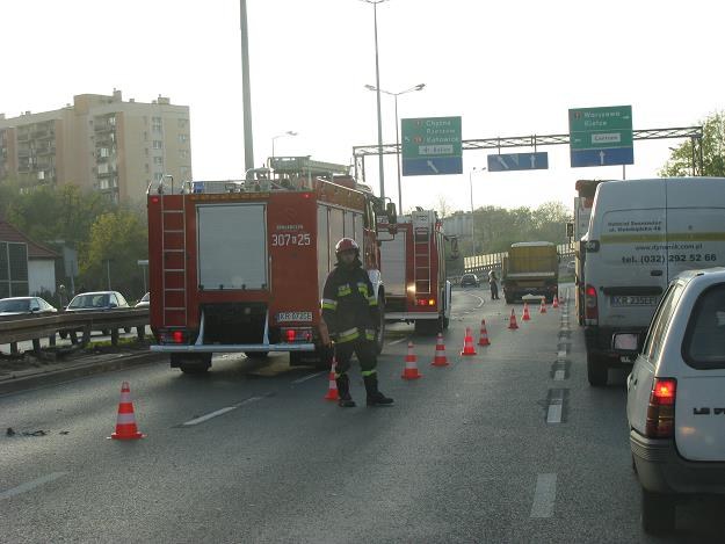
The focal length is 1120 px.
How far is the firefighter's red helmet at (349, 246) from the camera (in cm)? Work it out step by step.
Opposite edges: (335, 247), (359, 247)
True span ≈ 25.8 cm
Apparent span = 359 - 335 = 24 px
Depth = focal length × true span / apparent span = 1120 × 25.8 / 24 = 1204.0 cm
